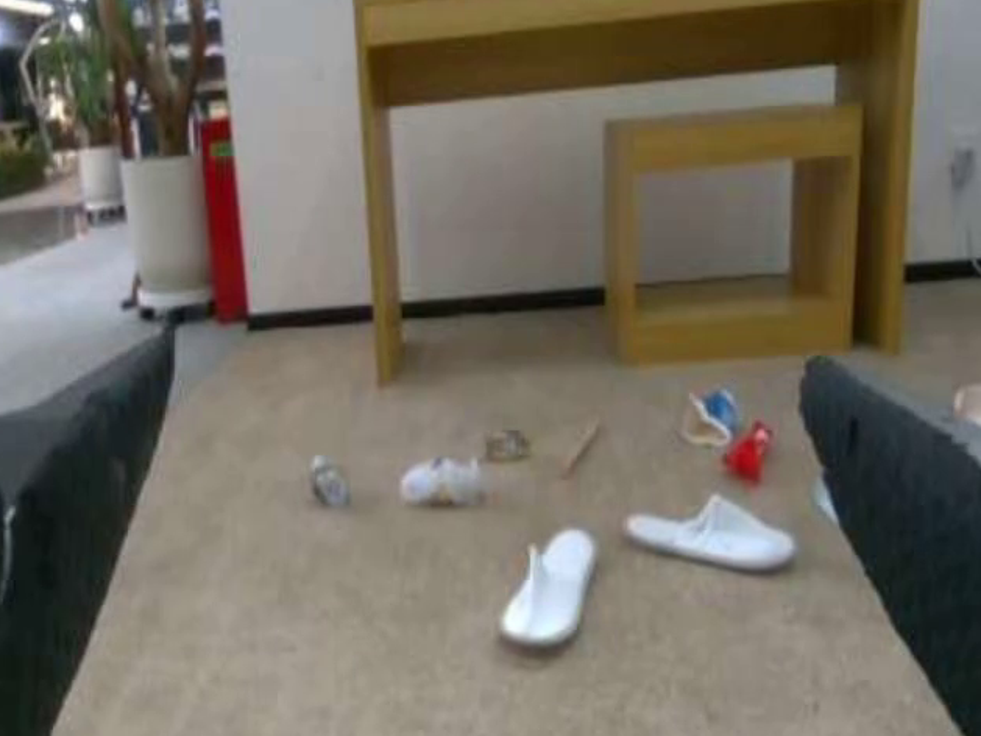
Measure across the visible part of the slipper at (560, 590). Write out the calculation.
Real size ≈ 8.8 cm
Edge pixels: (524, 581), (584, 596)
Size in pixels = sqrt((584 - 524)^2 + (596 - 581)^2) = 62 px
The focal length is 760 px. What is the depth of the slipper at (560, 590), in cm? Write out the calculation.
Distance = focal length * real size / size in pixels = 760 * 8.8 / 62 = 107.9 cm
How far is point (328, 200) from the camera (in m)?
2.548
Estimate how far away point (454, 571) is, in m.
1.216
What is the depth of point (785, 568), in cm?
114.3
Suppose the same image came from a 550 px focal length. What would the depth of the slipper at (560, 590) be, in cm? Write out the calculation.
Distance = focal length * real size / size in pixels = 550 * 8.8 / 62 = 78.1 cm
